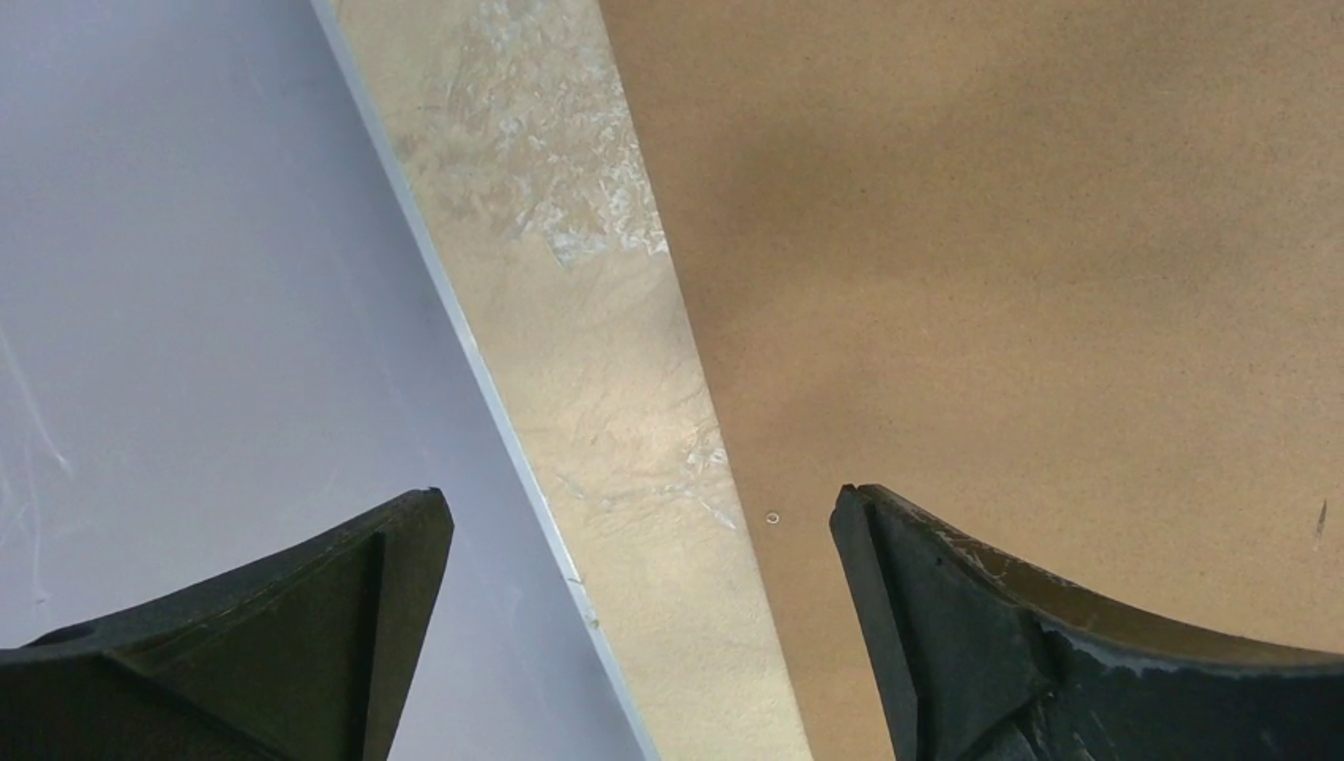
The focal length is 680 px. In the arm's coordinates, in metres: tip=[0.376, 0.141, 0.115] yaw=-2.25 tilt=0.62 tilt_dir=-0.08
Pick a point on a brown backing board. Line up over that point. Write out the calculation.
Brown backing board: at (1030, 254)
Spot straight below the gripper: (762, 375)
Offset right in the image ~ 0.077 m
Offset up in the image ~ 0.045 m
Image right, in the arm's axes = (cos(yaw), sin(yaw)) = (cos(-2.25), sin(-2.25)) = (-0.628, -0.778)
Image up, in the arm's axes = (-sin(yaw), cos(yaw)) = (0.778, -0.628)
Move = offset right * image right + offset up * image up = 0.077 * (-0.628, -0.778) + 0.045 * (0.778, -0.628) = (-0.013, -0.088) m
New position = tip + move = (0.376, 0.141) + (-0.013, -0.088) = (0.363, 0.053) m
Distance to move = sqrt((-0.013)**2 + (-0.088)**2) = 0.089 m
Lined up to begin with (within 0.02 m)? 0.089 >= 0.02, so no
